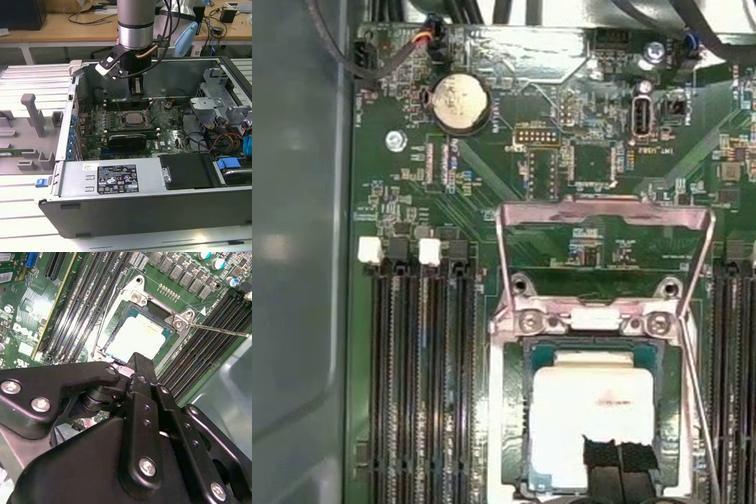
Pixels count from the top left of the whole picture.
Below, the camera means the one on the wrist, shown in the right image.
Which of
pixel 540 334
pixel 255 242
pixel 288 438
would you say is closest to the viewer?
pixel 255 242

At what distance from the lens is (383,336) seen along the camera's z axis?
222mm

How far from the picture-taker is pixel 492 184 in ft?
0.729

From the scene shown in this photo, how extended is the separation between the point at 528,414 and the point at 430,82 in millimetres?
125

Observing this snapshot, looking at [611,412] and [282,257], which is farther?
[611,412]

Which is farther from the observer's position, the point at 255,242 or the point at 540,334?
the point at 540,334

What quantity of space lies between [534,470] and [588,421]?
0.089 ft

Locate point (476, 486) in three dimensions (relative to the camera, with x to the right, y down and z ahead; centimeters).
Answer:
(-1.0, 8.7, 22.3)

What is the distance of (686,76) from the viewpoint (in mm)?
214

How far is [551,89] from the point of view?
219 mm

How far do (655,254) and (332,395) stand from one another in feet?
0.419

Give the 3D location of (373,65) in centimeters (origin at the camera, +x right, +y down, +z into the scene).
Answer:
(-4.7, -6.9, 22.3)

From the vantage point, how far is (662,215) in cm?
21.2

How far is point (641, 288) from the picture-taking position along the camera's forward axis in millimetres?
217

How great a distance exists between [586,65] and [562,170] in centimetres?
4.1

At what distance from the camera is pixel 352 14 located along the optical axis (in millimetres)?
226

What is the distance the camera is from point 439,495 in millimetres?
224
